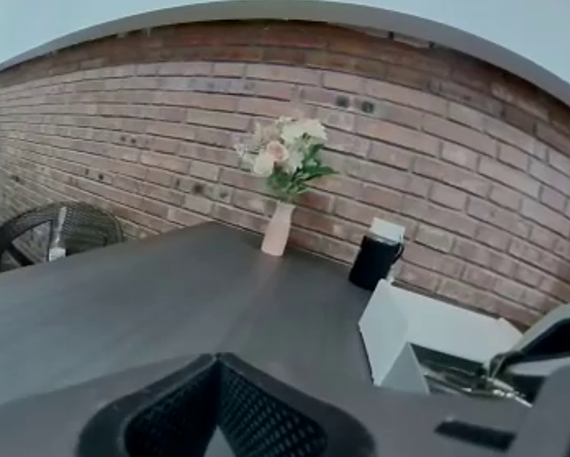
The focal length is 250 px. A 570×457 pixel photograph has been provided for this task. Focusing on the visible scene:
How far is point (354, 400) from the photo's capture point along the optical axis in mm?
234

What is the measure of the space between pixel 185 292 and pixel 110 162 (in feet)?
2.86

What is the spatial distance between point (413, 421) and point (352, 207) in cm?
56.8

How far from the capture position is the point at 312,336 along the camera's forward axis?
0.33 meters

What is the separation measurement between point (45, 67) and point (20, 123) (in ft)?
1.47

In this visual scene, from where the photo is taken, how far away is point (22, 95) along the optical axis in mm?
929

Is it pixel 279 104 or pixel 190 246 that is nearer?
pixel 190 246

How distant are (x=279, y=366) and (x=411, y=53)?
84.3 cm

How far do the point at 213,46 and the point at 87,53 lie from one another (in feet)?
2.43

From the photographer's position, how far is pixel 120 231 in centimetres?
75.8

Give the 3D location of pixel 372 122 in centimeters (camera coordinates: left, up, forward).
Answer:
(-25.5, 29.4, 68.1)

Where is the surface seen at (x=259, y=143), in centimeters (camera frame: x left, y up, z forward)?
(4.6, 17.0, 47.8)

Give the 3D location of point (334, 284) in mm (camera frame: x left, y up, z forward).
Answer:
(-112, -121, 552)

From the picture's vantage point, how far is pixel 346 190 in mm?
720

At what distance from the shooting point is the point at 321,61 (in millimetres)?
676

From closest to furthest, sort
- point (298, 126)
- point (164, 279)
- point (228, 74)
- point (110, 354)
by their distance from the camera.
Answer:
point (110, 354) → point (164, 279) → point (298, 126) → point (228, 74)

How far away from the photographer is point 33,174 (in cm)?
97.6

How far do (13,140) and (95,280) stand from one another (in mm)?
1872

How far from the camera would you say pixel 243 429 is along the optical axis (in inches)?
3.14

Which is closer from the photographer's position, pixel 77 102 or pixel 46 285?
pixel 46 285

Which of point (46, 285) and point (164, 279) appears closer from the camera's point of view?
point (46, 285)

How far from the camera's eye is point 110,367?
0.16m

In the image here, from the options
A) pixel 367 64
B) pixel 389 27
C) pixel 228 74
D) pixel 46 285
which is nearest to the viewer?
pixel 46 285
